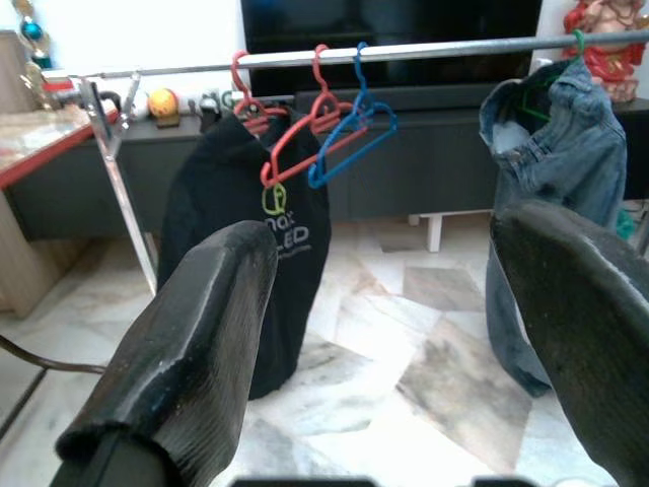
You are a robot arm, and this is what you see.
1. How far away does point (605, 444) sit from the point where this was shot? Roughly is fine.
~7 centimetres
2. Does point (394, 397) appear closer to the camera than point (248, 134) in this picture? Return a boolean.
False
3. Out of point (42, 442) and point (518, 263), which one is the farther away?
Point (42, 442)
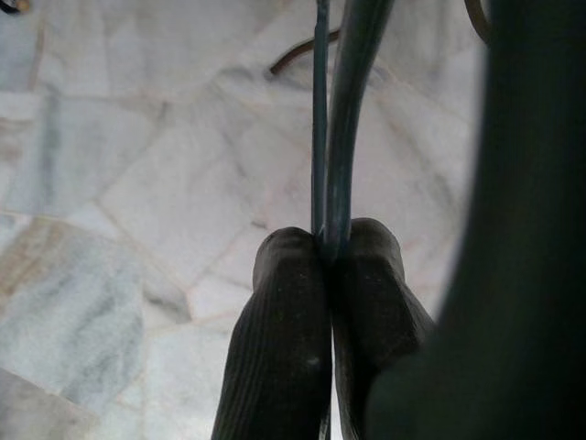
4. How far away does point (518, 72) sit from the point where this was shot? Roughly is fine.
~10 centimetres
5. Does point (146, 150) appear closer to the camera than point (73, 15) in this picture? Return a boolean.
True
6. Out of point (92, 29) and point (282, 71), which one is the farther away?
Point (92, 29)
